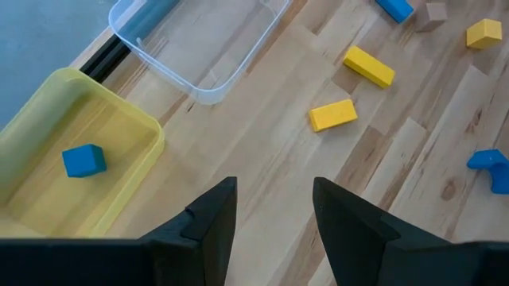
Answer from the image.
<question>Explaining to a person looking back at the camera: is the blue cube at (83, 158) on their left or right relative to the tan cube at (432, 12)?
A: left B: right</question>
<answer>B</answer>
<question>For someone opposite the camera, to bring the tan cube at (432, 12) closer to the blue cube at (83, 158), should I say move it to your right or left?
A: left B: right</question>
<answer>B</answer>
